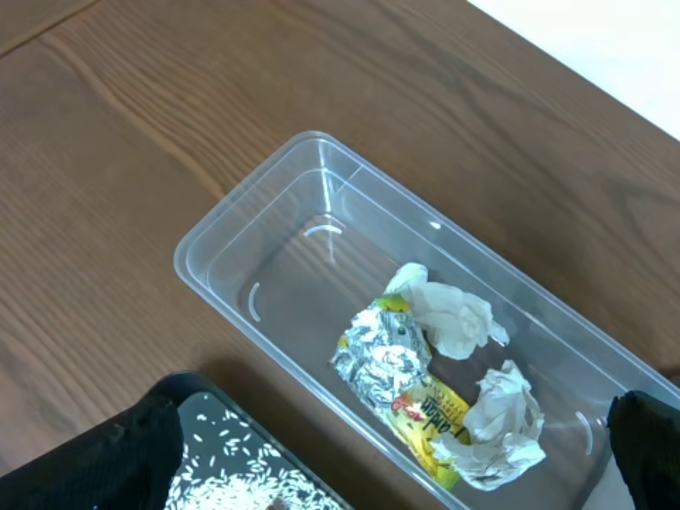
The crinkled foil wrapper at (x=381, y=359) width?
A. 12.5 cm B. 6.6 cm C. 3.4 cm
Answer: B. 6.6 cm
Need depth of the paper wad at (x=505, y=420) from the camera.
A. 31.7 cm B. 22.4 cm C. 15.8 cm D. 45.0 cm
Answer: A. 31.7 cm
